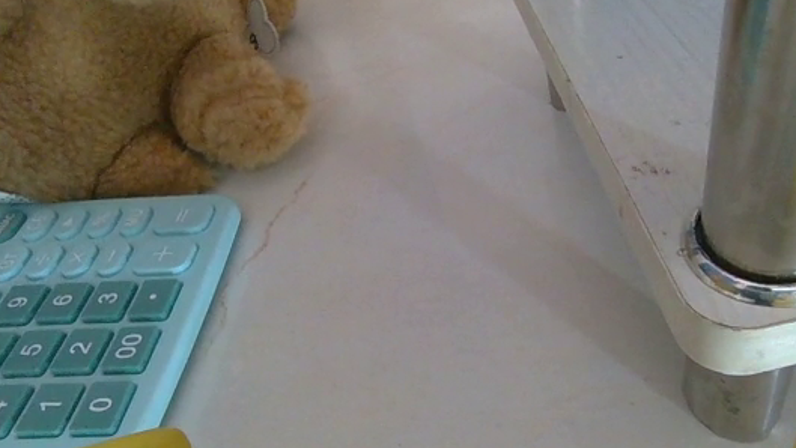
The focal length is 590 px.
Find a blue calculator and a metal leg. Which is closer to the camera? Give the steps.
Blue calculator: pixel (107, 280), depth ≈ 22.3 cm
Metal leg: pixel (739, 408), depth ≈ 14.3 cm
Depths: 14.3 < 22.3
Answer: metal leg
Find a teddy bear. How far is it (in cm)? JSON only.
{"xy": [146, 5], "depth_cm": 24.0}
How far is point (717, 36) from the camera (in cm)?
16.7
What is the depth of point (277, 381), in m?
0.195
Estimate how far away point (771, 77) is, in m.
0.081
